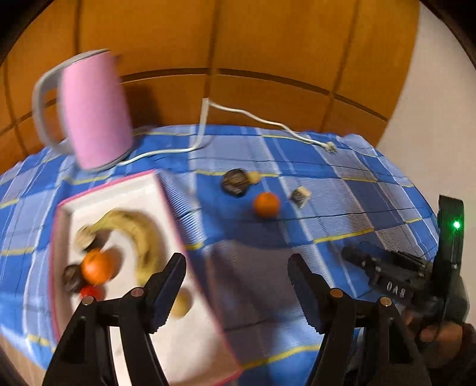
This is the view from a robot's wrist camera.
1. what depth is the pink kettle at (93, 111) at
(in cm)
20.8 centimetres
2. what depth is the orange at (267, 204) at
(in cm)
25.7 centimetres
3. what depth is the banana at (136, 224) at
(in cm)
19.6 centimetres
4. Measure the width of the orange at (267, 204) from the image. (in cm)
3.9 centimetres
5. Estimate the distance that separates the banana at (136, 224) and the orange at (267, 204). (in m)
0.176 metres
